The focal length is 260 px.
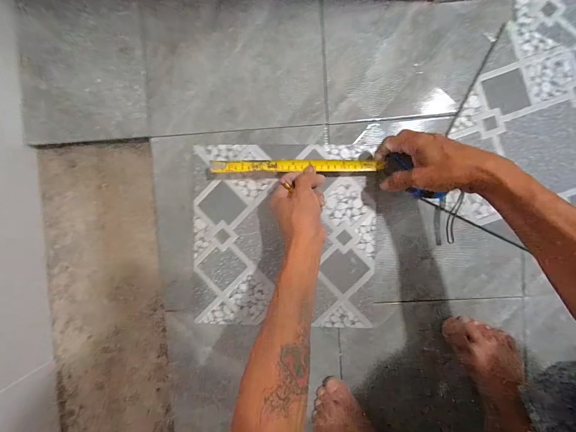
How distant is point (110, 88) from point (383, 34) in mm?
464

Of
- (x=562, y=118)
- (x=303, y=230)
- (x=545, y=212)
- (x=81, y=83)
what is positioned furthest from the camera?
(x=81, y=83)

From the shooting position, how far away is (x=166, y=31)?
429mm

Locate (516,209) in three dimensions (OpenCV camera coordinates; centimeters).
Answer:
(22.0, -0.6, 24.7)

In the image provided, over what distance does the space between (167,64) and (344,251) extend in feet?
1.403

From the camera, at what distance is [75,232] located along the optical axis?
1.571 feet

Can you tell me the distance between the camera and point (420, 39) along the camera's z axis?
0.415m

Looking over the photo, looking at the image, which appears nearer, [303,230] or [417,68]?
[303,230]

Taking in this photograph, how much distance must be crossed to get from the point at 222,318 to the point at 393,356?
0.956 ft

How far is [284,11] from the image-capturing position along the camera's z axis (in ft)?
1.385

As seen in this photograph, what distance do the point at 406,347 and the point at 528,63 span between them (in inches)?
19.17

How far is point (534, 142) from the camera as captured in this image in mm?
402

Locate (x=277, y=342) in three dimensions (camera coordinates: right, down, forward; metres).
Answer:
(-0.011, 0.134, 0.274)

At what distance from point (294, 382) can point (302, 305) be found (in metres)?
0.076

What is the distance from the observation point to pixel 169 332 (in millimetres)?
461

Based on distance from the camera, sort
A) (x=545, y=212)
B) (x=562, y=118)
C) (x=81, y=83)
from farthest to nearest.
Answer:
(x=81, y=83) → (x=562, y=118) → (x=545, y=212)

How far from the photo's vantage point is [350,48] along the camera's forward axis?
16.44 inches

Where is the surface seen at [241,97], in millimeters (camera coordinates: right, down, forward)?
(-78, -199, 431)

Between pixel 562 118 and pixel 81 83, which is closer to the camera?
pixel 562 118

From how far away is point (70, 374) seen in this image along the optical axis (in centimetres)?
50.1

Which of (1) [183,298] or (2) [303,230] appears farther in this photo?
(1) [183,298]

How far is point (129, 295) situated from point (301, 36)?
55.6cm

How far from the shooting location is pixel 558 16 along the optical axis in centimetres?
40.0
